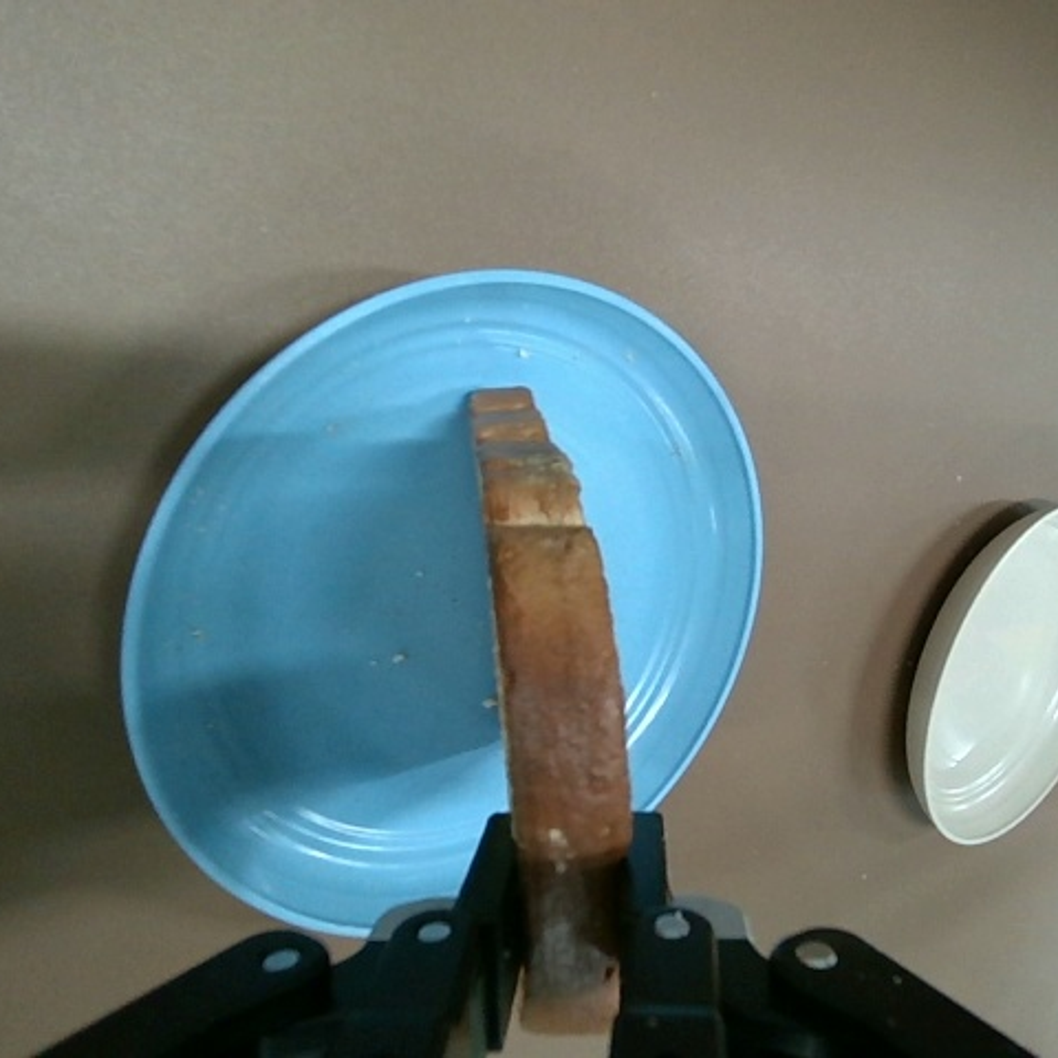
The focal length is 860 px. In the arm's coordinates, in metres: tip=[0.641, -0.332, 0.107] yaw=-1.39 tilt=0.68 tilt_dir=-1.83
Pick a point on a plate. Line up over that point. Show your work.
Plate: at (311, 616)
Spot straight below the gripper: (373, 659)
Error right in the image ≈ -0.015 m
Error up in the image ≈ 0.018 m
Image right, in the arm's axes = (cos(yaw), sin(yaw)) = (cos(-1.39), sin(-1.39)) = (0.180, -0.984)
Image up, in the arm's axes = (-sin(yaw), cos(yaw)) = (0.984, 0.180)
Move = error right × image right + error up × image up = -0.015 × (0.180, -0.984) + 0.018 × (0.984, 0.180) = (0.015, 0.018) m
Target = tip + move = (0.641, -0.332) + (0.015, 0.018) = (0.656, -0.314) m
Length of the move = √(0.015² + 0.018²) = 0.023 m
Lined up before moving (within 0.02 m)? 0.023 ≥ 0.02, so no
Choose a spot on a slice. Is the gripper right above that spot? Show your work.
Slice: at (554, 640)
Spot straight below the gripper: (373, 659)
Error right in the image ≈ -0.009 m, after correcting for the viewing angle (in raw pixels, the point is right of the landing spot)
Error up in the image ≈ 0.056 m
Image right, in the arm's axes = (cos(yaw), sin(yaw)) = (cos(-1.39), sin(-1.39)) = (0.180, -0.984)
Image up, in the arm's axes = (-sin(yaw), cos(yaw)) = (0.984, 0.180)
Move = error right × image right + error up × image up = -0.009 × (0.180, -0.984) + 0.056 × (0.984, 0.180) = (0.053, 0.019) m
Target = tip + move = (0.641, -0.332) + (0.053, 0.019) = (0.694, -0.313) m
Length of the move = √(0.053² + 0.019²) = 0.056 m
Lined up (within 0.02 m)? 0.056 ≥ 0.02, so no
